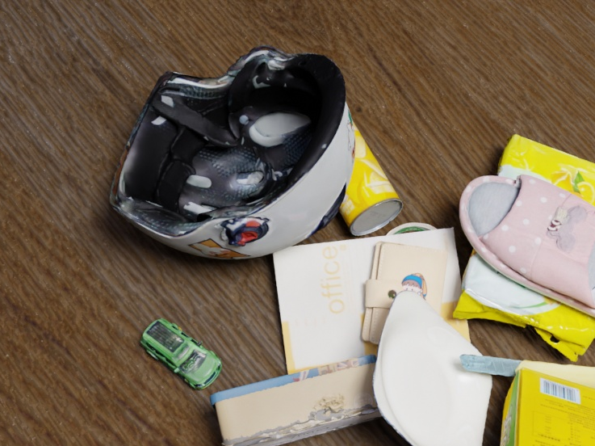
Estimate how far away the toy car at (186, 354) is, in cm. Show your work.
Edge pixels: (147, 326), (216, 379)
Actual size ≈ 9.2 cm
Size in the image = √((216 − 147)² + (379 − 326)²) = 87 px
Focal length ≈ 740 px
Distance from the camera = focal length × actual size ÷ size in the image = 740 × 9.2 ÷ 87 = 78.3 cm
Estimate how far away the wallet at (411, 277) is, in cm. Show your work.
Edge pixels: (377, 243), (377, 344)
Actual size ≈ 11.0 cm
Size in the image = 344 − 243 = 101 px
Distance from the camera = focal length × actual size ÷ size in the image = 740 × 11.0 ÷ 101 = 80.6 cm
